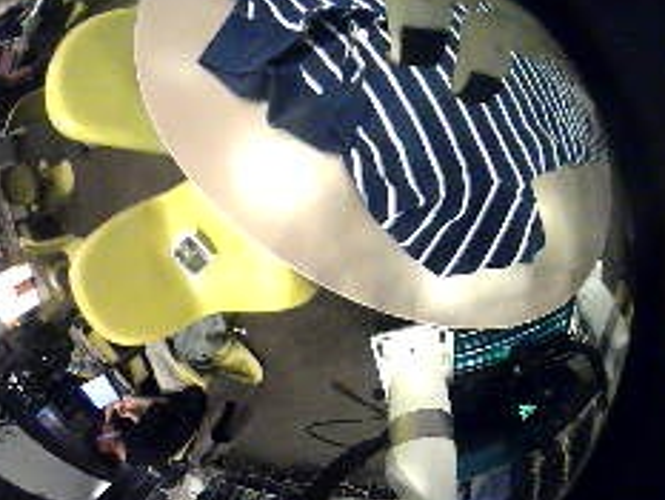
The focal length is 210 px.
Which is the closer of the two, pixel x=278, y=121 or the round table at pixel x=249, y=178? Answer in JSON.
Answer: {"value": "pixel x=278, y=121"}
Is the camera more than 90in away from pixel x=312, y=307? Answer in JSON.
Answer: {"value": false}
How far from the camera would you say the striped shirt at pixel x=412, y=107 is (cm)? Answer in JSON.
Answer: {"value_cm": 18.8}
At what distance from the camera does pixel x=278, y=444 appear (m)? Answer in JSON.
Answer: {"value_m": 1.910}
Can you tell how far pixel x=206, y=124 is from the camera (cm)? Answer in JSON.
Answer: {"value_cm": 21.3}
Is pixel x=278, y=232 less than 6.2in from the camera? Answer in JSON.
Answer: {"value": false}
